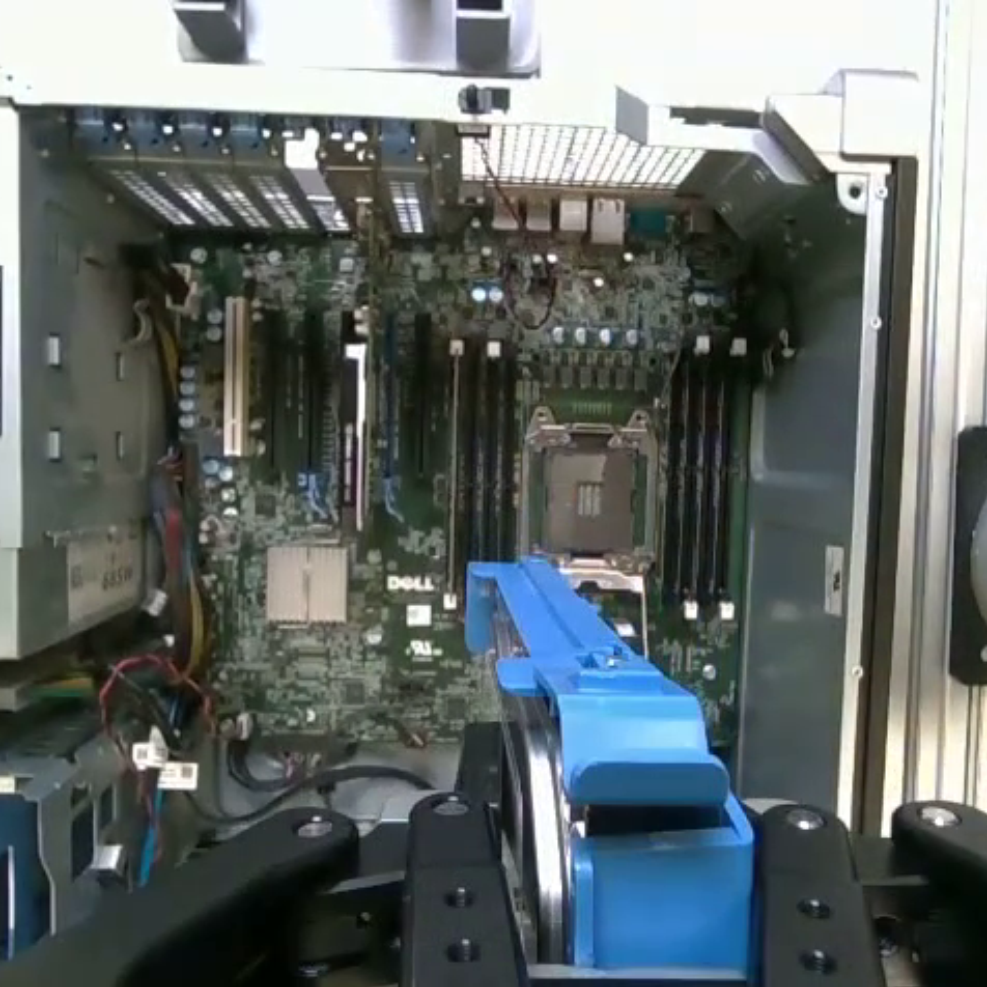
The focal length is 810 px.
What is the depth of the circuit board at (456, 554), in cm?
45.9
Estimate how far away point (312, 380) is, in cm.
44.8
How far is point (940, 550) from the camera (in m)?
0.50
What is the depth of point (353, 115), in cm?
30.2
